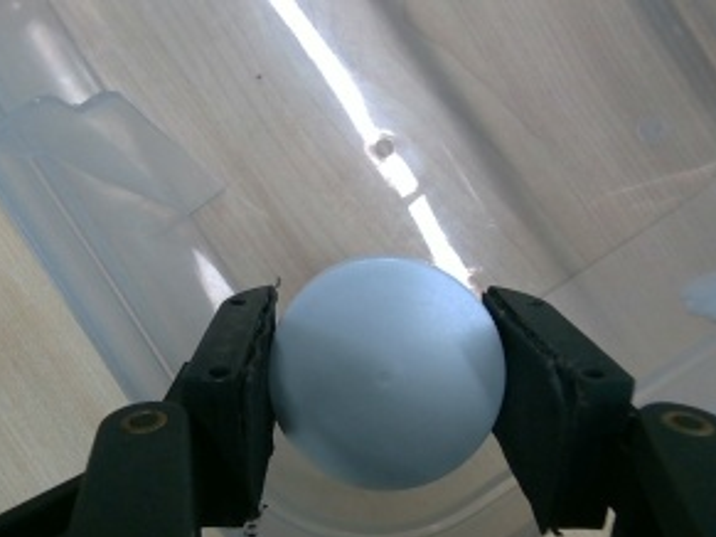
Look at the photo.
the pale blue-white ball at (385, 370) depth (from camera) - 0.08 meters.
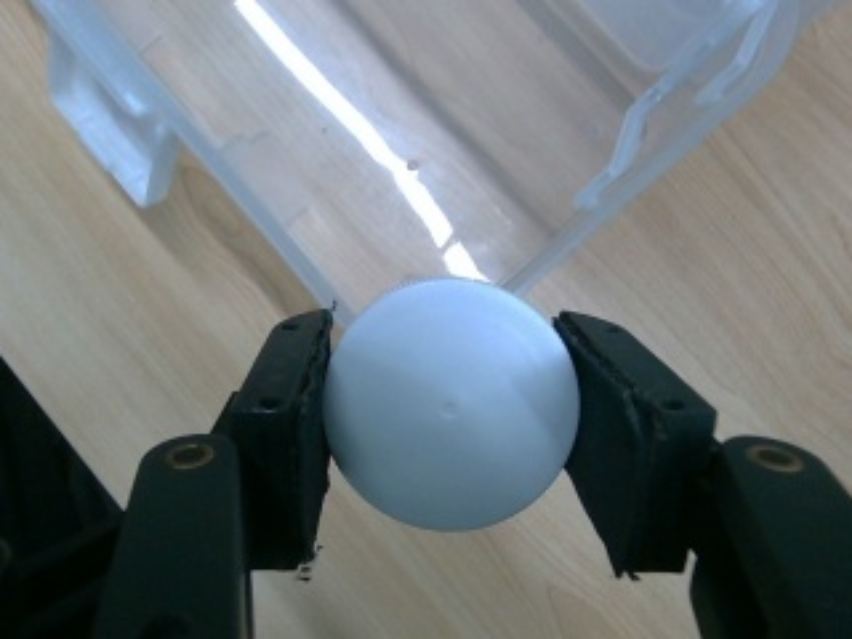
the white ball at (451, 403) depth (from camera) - 0.08 meters.
